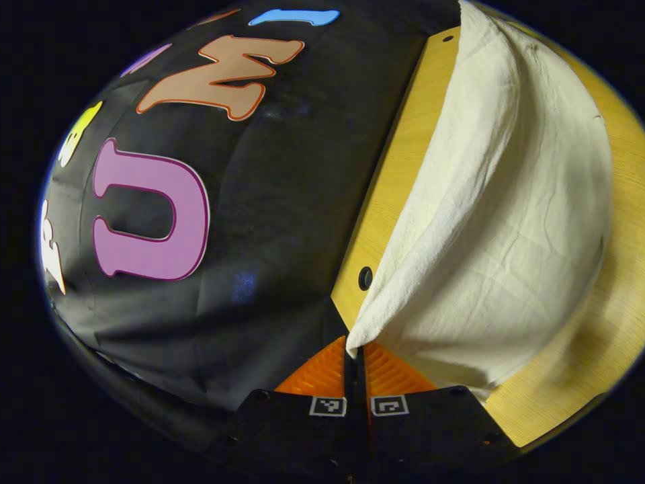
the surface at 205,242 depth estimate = 15.4 inches.
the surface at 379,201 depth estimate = 17.5 inches.
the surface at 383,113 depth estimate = 17.2 inches.
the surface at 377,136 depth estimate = 18.0 inches.
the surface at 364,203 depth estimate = 19.7 inches.
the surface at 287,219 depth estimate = 17.5 inches.
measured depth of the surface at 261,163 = 15.3 inches.
